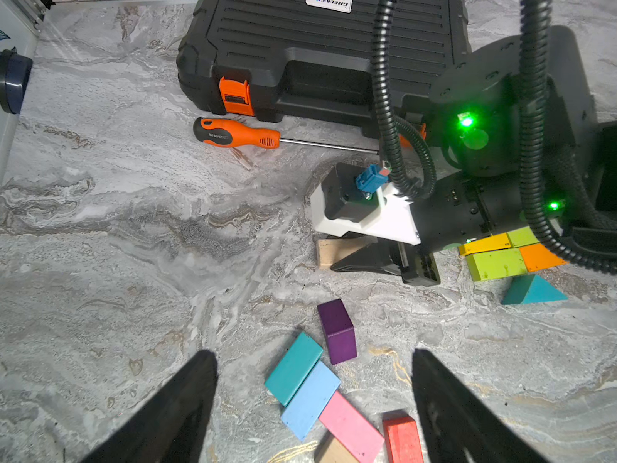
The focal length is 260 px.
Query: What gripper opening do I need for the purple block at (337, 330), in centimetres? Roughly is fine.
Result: 3 cm
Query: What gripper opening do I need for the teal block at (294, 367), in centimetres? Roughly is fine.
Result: 3 cm
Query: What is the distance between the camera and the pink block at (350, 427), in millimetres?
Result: 249 mm
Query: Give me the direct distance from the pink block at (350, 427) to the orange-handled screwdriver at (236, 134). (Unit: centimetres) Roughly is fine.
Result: 33 cm
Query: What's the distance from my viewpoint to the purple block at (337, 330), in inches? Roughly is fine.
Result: 10 in
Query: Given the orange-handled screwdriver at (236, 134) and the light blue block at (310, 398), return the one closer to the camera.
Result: the light blue block
